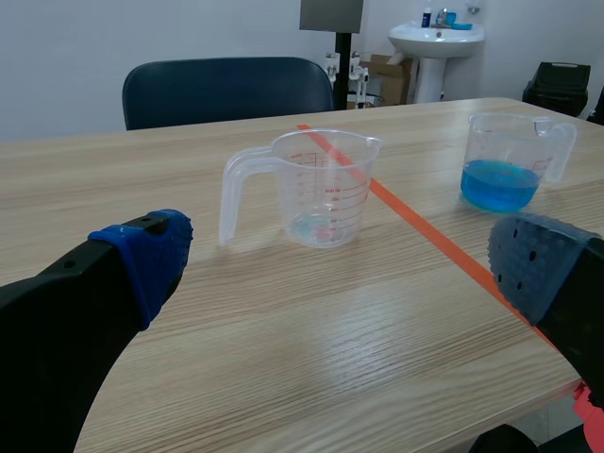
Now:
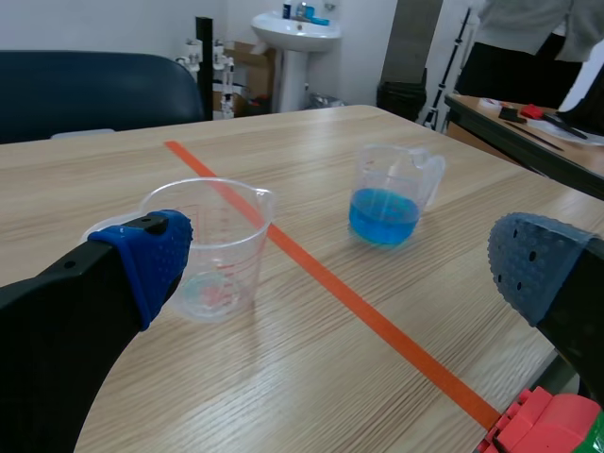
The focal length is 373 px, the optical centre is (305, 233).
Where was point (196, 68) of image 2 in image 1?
[333, 79]
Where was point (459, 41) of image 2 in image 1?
out of view
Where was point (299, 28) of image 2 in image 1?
[438, 35]
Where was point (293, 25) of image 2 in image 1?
[431, 33]
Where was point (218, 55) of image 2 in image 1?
[354, 66]
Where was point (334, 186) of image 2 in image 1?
[451, 163]
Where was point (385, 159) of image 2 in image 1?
[504, 127]
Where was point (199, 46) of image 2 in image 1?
[337, 59]
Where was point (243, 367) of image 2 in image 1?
[341, 283]
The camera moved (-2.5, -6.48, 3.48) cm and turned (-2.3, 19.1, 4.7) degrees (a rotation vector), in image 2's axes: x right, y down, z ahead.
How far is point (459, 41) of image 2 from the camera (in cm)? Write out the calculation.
Same point in image 1: out of view, so can't triangulate
Depth by eye ≈ 228.5 cm
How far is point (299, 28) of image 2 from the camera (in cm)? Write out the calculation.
Same point in image 1: (438, 35)
Lens distortion: small
With the camera's turn undone = (438, 35) rotated by (2.3, -19.1, -4.7) degrees = (294, 21)
Shift in y = 21 - 28 = -7 px, too small to triangulate
Depth by eye ≈ 233.4 cm
